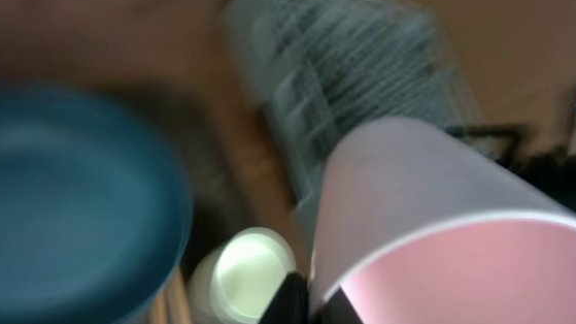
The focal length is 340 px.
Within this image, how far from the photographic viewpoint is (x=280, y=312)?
0.067 m

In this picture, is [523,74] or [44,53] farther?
[523,74]

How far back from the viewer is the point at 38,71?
33.3cm

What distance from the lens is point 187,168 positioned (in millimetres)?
388

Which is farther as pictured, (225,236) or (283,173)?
(283,173)

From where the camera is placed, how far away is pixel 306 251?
1.448 feet

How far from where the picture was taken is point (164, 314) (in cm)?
31.9

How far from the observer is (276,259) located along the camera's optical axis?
0.315 meters

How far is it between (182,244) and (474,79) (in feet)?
2.526

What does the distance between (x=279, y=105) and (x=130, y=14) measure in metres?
0.209

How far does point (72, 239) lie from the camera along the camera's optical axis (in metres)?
0.298

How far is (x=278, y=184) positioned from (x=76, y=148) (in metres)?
0.238

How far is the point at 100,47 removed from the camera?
37.9 centimetres

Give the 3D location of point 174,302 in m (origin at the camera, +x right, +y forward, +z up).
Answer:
(-0.110, 0.328, -0.137)

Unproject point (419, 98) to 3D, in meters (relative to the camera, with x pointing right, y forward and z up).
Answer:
(0.266, 0.662, 0.127)

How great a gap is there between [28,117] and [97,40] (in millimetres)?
136

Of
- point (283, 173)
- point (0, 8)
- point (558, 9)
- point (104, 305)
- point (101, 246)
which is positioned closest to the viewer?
point (104, 305)

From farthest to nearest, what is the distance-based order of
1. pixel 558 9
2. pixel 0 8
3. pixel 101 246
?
pixel 558 9 > pixel 0 8 > pixel 101 246

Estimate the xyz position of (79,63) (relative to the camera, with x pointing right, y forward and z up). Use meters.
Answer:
(-0.215, 0.360, 0.102)

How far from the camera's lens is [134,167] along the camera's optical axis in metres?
0.325

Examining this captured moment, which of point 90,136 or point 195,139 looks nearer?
point 90,136

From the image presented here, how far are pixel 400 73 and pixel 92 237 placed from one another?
0.576 m

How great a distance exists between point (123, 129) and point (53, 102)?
55 mm
